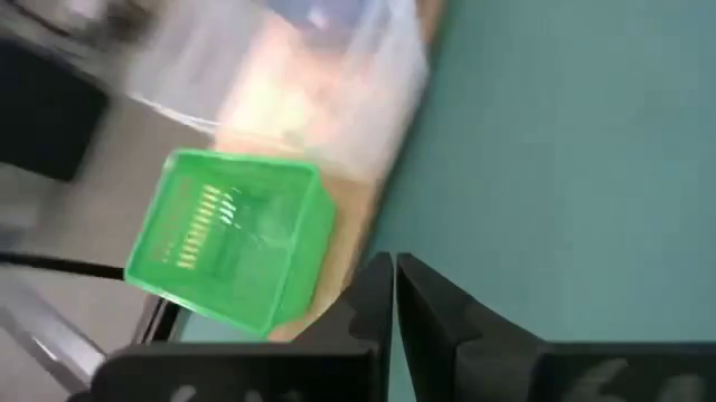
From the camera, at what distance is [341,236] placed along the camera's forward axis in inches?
11.02

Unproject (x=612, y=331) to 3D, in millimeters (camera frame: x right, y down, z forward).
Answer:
(159, 80, 227)

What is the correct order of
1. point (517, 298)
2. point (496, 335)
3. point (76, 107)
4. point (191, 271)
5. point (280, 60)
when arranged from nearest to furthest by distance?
point (496, 335), point (517, 298), point (191, 271), point (280, 60), point (76, 107)

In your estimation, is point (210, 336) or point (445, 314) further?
point (210, 336)

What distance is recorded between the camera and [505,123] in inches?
11.85

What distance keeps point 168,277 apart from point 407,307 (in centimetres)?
27.1

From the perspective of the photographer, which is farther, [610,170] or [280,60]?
[280,60]

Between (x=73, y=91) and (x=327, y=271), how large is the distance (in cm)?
253.6

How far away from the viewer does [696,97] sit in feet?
0.817

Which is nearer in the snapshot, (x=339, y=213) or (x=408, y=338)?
(x=408, y=338)

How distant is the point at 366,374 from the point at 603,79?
328 millimetres

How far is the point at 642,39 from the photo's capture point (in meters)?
0.276

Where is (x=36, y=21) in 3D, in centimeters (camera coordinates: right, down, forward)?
(-239.8, -135.1, 265.2)

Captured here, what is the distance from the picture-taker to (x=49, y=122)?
6.579ft

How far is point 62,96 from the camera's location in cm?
203.5

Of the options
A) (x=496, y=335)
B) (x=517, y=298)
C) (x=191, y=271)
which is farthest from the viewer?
(x=191, y=271)

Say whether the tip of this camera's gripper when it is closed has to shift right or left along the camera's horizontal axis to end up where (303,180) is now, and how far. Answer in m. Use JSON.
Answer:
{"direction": "left", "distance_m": 0.053}

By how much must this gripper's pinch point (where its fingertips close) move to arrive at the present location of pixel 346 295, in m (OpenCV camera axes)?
(-0.013, 0.000, -0.033)

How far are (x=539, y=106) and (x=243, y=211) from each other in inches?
10.71

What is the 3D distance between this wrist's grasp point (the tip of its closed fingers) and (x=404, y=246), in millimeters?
196

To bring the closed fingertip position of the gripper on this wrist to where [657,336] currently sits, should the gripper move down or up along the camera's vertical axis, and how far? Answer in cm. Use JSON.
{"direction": "down", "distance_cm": 6.1}

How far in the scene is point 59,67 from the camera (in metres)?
2.007

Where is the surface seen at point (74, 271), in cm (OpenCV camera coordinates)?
(-22.7, 5.3, 28.3)

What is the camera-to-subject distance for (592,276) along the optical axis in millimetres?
241

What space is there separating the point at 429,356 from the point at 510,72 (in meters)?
0.305

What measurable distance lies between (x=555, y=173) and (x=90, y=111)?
8.692 feet

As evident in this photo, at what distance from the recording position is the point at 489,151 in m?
0.299
